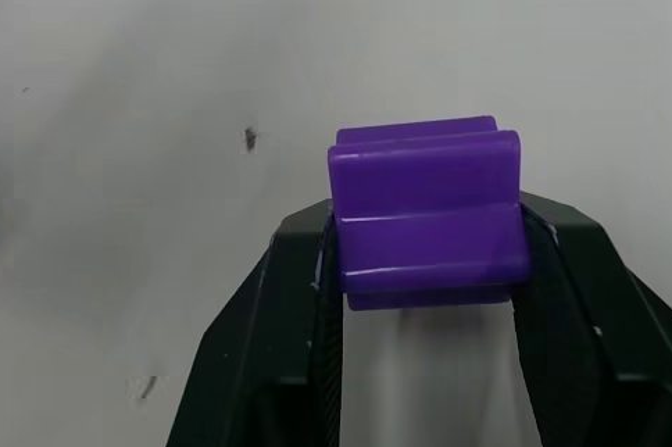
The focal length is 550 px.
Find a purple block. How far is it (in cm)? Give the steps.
Location: (426, 193)
Edge pixels: (336, 221), (519, 206)
Span in the image = √((519 - 336)² + (221 - 206)²) = 184 px
Real span ≈ 2.8 cm
Depth = focal length × real span / span in the image = 550 × 2.8 / 184 = 8.4 cm
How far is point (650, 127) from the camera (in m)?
0.125
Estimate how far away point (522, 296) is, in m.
0.084
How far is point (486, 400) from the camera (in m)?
0.094
